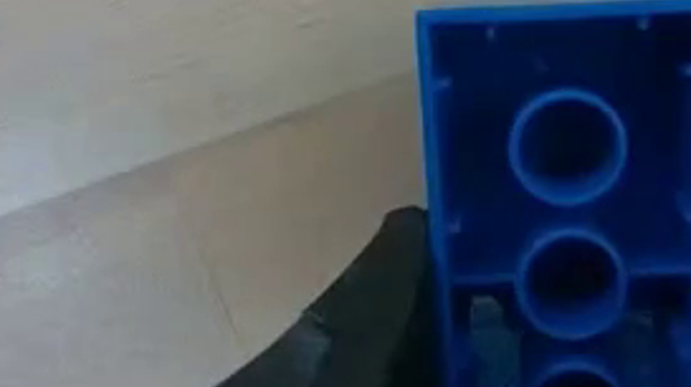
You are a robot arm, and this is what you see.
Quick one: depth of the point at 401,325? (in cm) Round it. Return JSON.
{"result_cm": 8}

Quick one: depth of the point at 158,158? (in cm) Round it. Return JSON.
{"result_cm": 12}

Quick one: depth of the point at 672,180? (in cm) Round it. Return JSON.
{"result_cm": 9}

